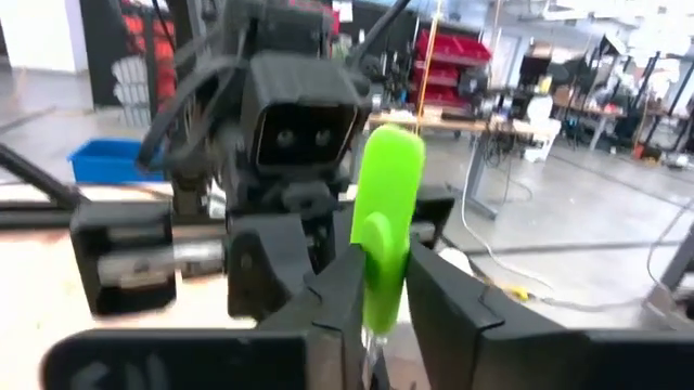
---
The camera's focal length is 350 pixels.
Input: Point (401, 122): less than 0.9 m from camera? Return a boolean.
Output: false
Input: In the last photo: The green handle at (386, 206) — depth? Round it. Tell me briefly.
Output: About 0.1 m.
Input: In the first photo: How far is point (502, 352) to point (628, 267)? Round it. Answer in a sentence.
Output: I'd say 3.0 m.
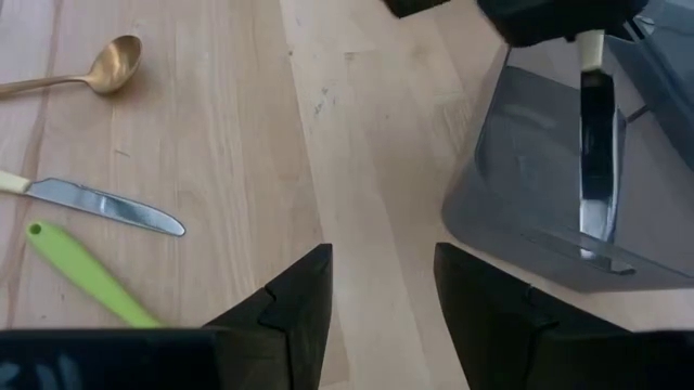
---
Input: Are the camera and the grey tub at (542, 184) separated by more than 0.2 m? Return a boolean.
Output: true
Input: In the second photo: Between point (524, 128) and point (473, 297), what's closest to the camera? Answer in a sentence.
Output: That would be point (473, 297).
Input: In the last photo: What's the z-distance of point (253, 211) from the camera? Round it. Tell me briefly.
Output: Looks like 0.2 m.
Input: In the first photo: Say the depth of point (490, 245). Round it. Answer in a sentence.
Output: The camera is 2.4 m from point (490, 245).
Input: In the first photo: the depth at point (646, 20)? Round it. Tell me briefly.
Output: 4.7 m, roughly.
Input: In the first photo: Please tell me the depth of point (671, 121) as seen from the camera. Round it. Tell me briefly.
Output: Roughly 4.9 m from the viewpoint.
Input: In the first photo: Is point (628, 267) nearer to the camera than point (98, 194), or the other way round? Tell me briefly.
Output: Going with point (98, 194).
